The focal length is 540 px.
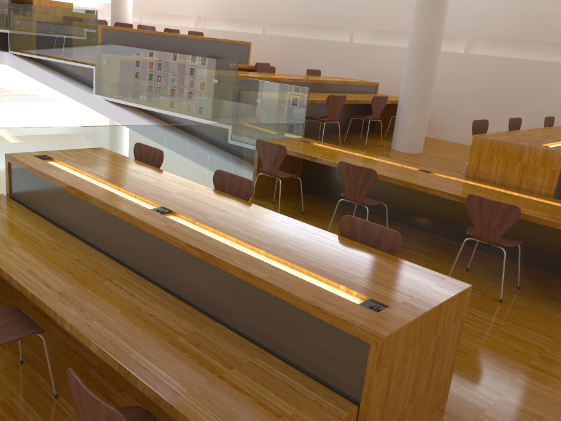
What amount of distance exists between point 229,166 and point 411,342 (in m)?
3.65

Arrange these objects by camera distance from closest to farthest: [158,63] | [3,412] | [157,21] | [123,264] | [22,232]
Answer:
[3,412] < [123,264] < [22,232] < [158,63] < [157,21]

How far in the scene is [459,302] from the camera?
240 cm

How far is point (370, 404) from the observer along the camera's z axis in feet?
6.57

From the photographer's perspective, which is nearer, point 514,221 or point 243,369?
point 243,369

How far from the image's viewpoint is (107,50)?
798 cm

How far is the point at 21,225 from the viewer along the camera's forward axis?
3.45 metres

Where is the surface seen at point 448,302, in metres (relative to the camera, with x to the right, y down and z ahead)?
(0.71, 0.39, 2.30)

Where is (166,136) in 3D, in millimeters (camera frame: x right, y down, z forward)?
(-1020, -662, 4894)

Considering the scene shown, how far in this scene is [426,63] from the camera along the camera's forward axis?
6.93m

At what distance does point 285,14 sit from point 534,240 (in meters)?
7.67

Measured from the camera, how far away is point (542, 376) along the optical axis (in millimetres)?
2931

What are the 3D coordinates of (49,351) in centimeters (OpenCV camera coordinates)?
(-136, 83, 322)

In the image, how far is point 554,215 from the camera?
388cm

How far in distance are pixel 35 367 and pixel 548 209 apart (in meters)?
3.59

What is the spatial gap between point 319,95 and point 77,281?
512cm

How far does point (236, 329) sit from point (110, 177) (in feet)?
5.36

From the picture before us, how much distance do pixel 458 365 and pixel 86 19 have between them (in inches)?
295

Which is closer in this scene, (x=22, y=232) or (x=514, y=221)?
(x=22, y=232)

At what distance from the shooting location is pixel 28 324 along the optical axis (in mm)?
2796

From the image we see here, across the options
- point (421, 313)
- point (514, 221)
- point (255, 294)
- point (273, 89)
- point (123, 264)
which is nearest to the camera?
point (421, 313)

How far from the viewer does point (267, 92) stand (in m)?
6.31

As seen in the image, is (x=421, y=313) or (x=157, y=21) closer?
(x=421, y=313)
